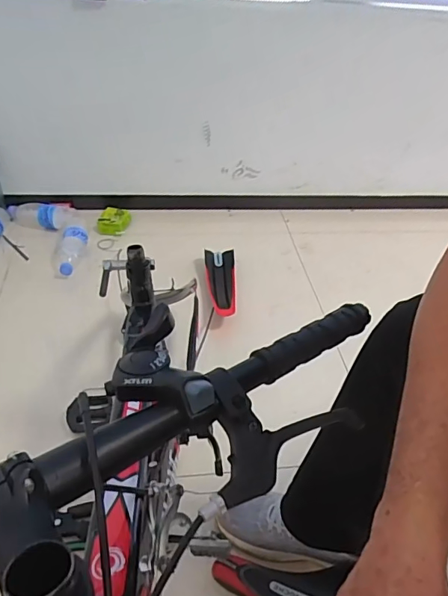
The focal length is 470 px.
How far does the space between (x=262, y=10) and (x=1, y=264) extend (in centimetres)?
87.9

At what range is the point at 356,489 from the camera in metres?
0.608

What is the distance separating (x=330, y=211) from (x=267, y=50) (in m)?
0.517

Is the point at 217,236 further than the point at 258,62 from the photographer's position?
Yes

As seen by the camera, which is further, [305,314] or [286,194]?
[286,194]

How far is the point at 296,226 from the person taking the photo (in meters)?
1.484

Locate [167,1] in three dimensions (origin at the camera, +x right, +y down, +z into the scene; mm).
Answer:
(-129, -675, 1128)

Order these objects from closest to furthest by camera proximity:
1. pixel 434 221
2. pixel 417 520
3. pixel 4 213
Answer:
pixel 417 520, pixel 4 213, pixel 434 221

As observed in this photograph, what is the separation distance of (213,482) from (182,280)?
76.9cm

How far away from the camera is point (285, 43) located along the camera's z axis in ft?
3.999

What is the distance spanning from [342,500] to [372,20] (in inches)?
45.37

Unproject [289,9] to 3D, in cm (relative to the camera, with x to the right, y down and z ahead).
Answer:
(15.3, -67.2, 114.6)

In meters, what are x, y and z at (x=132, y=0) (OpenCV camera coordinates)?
(-0.208, -0.674, 1.123)

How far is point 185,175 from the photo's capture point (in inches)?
57.23

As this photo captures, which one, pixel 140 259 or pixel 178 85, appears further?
pixel 178 85

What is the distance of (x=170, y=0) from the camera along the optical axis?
1.139 metres

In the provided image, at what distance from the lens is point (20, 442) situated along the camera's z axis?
0.837 metres

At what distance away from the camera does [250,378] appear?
336 mm

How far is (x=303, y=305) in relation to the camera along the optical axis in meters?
1.242

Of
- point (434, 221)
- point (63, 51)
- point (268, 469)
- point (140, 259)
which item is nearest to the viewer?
point (268, 469)

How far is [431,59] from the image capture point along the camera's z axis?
54.03 inches

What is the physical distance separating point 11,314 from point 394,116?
1.253 m

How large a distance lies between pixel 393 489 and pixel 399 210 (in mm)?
1391
